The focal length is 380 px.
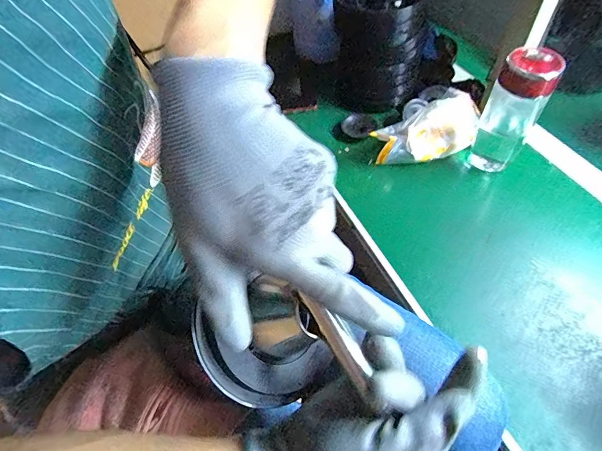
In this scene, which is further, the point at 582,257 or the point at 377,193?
the point at 377,193

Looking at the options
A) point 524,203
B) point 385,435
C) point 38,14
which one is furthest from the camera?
point 524,203

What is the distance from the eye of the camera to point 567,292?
0.47 metres

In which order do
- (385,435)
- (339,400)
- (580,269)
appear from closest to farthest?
(385,435), (339,400), (580,269)

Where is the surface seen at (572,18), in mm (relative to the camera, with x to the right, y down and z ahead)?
(531, -406, 745)

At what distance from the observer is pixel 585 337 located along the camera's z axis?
441mm

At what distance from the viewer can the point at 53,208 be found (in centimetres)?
20.1

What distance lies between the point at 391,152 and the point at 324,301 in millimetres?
442

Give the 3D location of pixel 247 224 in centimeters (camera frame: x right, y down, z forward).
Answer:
(-2.7, 0.0, 19.3)

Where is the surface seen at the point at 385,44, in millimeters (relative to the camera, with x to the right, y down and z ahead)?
(139, -298, 627)

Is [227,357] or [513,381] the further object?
[513,381]

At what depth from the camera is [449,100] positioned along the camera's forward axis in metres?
0.62

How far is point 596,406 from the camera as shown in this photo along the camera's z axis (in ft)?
1.33

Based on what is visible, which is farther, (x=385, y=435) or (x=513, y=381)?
(x=513, y=381)

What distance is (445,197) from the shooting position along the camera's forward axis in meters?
0.59

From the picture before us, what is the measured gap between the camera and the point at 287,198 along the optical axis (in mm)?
196

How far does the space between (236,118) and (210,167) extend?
28 mm

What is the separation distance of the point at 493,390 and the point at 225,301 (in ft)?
0.83

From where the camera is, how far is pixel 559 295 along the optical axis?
46.9cm

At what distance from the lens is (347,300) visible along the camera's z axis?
206 millimetres

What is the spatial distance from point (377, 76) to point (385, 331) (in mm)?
572

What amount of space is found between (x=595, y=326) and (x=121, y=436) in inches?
19.90

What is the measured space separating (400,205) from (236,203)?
453mm
